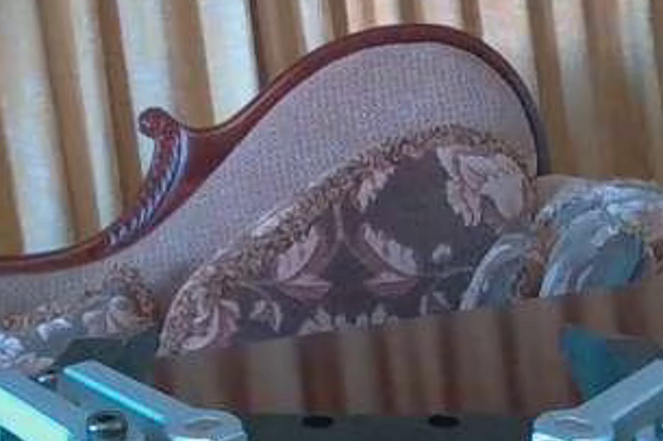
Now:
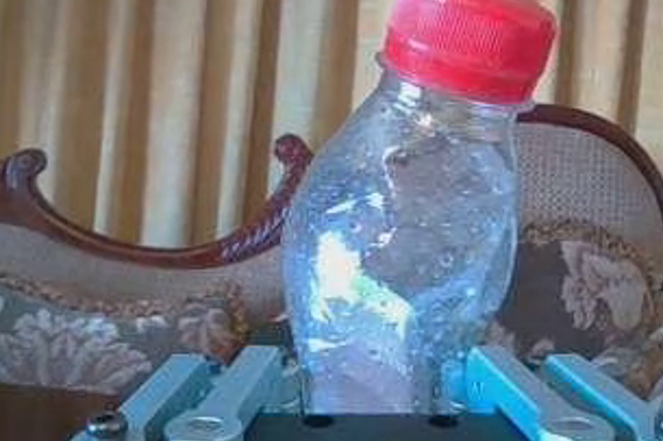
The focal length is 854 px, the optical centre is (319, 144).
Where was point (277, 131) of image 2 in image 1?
[137, 109]
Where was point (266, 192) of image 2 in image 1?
[141, 171]
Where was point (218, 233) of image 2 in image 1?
[102, 223]
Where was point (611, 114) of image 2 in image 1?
[457, 22]
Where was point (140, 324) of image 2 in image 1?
[42, 331]
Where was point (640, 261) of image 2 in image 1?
[511, 152]
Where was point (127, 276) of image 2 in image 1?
[17, 288]
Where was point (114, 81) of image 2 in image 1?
out of view
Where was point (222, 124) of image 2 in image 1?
[81, 116]
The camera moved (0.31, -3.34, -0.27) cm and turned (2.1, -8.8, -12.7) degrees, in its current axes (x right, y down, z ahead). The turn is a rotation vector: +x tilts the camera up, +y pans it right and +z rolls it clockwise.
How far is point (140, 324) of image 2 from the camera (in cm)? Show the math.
In image 1: (42, 331)
Lens distortion: small
Corrected for the turn = (42, 331) rotated by (-2.1, 8.8, 12.7) degrees = (143, 306)
Parallax in y = 306 - 324 = -18 px
Pixels from centre = 306 - 144 = 162 px
Depth = (focal length × move down - pixels from centre × move ahead) / parallax = (854 × (-3.34) - 162 × (-0.27)) / (-18) = (-2852.36 - (-43.74)) / (-18) = -2808.62 / (-18) = 156.0 cm
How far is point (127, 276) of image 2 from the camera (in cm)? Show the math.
In image 1: (17, 288)
Lens distortion: small
Corrected for the turn = (17, 288) rotated by (-2.1, 8.8, 12.7) degrees = (130, 260)
Parallax in y = 260 - 276 = -16 px
Pixels from centre = 260 - 144 = 116 px
Depth = (focal length × move down - pixels from centre × move ahead) / parallax = (854 × (-3.34) - 116 × (-0.27)) / (-16) = (-2852.36 - (-31.32)) / (-16) = -2821.04 / (-16) = 176.3 cm
